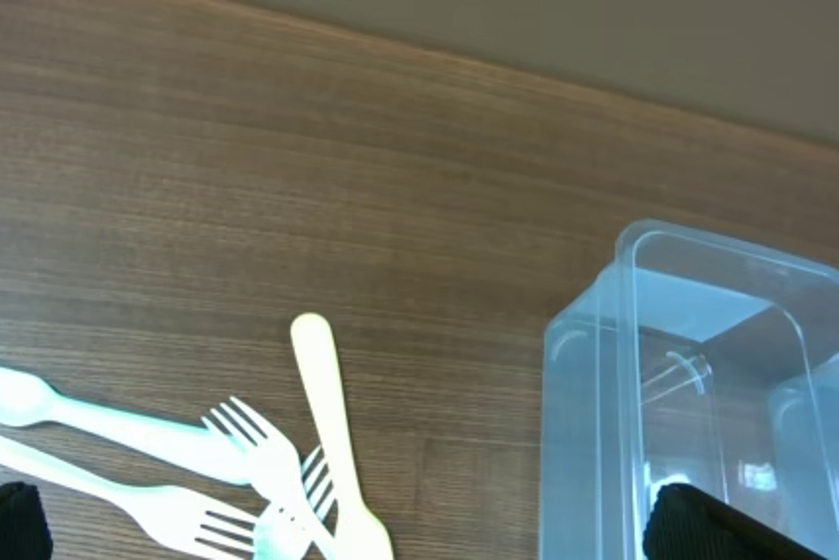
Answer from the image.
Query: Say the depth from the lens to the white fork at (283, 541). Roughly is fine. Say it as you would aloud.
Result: Three hundred one millimetres
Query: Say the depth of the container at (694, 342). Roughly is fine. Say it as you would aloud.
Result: Three hundred eighty-eight millimetres
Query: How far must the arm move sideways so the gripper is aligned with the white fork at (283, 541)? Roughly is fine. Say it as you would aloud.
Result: Thirty-two millimetres to the left
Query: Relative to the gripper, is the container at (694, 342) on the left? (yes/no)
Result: No
